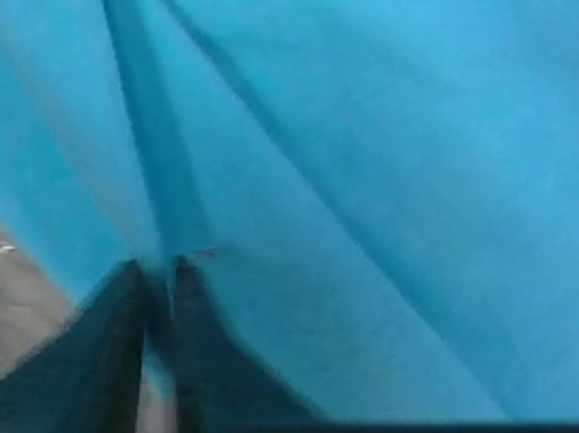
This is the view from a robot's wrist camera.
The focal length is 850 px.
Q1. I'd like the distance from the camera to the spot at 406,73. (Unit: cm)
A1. 15.5 centimeters

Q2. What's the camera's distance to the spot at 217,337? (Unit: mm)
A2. 108 millimeters

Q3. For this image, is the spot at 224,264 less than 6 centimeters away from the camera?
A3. nope

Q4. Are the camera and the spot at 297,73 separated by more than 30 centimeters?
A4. nope

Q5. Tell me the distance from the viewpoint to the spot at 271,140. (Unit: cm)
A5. 15.5 centimeters

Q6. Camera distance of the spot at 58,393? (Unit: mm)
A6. 87 millimeters

